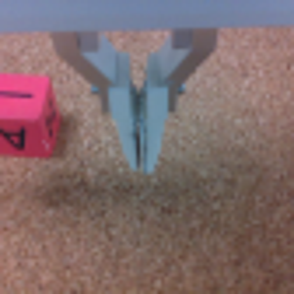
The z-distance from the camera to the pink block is 7.8 in.
